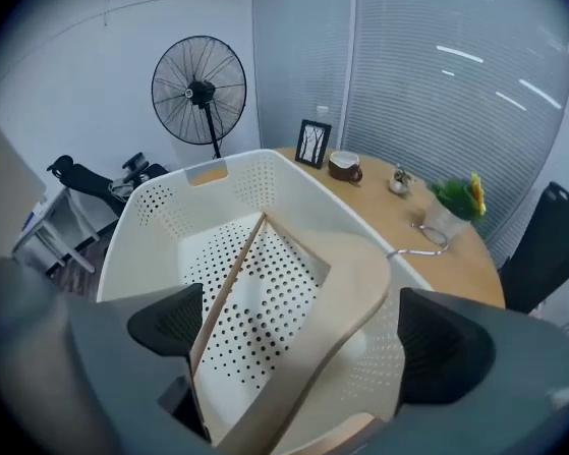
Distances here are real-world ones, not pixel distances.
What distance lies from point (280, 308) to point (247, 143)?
181.1cm

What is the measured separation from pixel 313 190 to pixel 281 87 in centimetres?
131.9

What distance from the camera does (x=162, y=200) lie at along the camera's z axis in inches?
8.82

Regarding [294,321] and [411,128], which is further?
[411,128]

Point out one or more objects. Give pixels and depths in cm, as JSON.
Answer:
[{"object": "white perforated basket", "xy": [157, 208], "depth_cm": 22.6}]

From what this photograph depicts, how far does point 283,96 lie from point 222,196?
1234 mm

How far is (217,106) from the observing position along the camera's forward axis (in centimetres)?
87.4

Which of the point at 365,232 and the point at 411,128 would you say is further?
the point at 411,128

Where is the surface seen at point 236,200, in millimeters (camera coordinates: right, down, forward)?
(-97, -54, 301)

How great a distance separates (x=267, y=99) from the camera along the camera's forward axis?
114.9 cm

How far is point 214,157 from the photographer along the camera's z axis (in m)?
1.611

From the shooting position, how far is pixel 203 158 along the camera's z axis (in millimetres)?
1544

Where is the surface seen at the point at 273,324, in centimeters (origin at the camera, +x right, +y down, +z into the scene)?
(-1.7, 13.5, 19.8)

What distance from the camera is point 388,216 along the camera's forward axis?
1.109ft

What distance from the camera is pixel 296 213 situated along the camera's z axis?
249 mm

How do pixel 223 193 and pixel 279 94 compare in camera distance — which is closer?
pixel 223 193

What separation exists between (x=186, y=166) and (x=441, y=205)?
1990mm

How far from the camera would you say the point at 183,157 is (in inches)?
55.38
